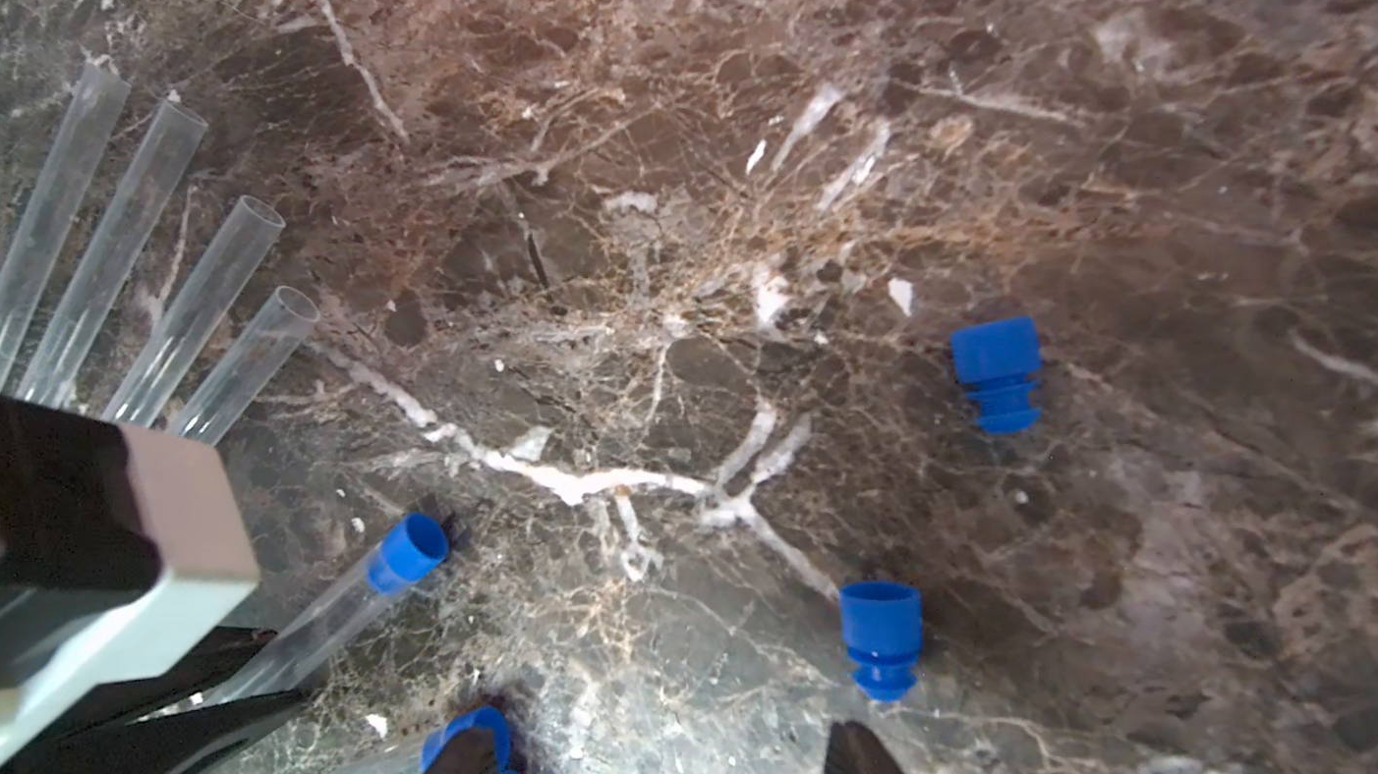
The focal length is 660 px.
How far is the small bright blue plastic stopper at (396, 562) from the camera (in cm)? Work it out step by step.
Physical size: about 2.6 cm
Edge pixels: (371, 585), (439, 525)
Size in the image = sqrt((439 - 371)^2 + (585 - 525)^2) = 91 px
Depth = focal length * physical size / size in the image = 660 * 2.6 / 91 = 18.9 cm
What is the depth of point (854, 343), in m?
0.15
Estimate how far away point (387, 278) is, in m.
0.21
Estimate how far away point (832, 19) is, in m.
0.17
